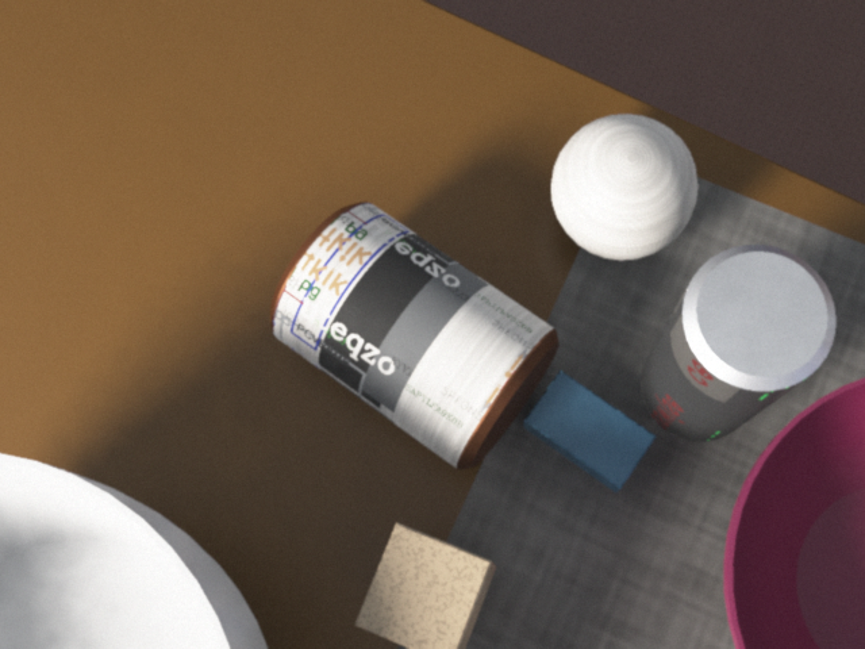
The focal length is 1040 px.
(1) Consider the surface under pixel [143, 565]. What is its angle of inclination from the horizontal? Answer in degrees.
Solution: 0 degrees
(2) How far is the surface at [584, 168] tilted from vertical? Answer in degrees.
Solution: 53 degrees
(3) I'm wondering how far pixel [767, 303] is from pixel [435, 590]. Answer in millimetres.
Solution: 157 mm
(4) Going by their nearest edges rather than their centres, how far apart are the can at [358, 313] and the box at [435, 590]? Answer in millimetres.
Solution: 32 mm
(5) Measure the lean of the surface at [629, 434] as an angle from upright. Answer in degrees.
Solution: 90 degrees
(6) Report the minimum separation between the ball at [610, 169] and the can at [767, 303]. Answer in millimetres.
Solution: 34 mm
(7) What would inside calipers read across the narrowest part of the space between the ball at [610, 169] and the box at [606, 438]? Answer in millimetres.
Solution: 56 mm
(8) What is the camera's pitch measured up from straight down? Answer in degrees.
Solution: 15 degrees
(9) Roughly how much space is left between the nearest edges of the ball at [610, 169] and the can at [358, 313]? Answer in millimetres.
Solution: 42 mm
